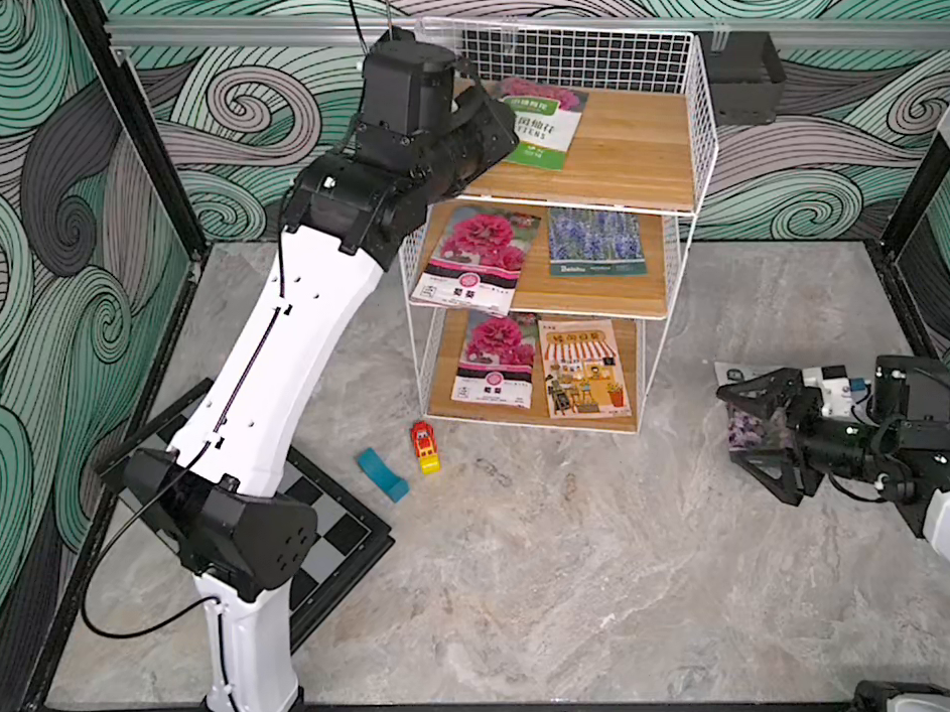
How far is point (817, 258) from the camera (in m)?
1.23
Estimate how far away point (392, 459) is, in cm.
98.1
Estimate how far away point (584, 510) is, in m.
0.94
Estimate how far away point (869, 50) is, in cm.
102.0
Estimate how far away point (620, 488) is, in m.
0.95
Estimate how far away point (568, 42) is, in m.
0.79
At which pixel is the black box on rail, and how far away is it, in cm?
(747, 77), 97.5 cm
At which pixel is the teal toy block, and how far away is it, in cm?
(367, 458), 97.7 cm
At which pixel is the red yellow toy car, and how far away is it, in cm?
(423, 435), 97.8 cm
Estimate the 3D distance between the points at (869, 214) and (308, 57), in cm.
93.6
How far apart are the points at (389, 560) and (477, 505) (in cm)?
12.7
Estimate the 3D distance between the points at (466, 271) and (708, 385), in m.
0.42
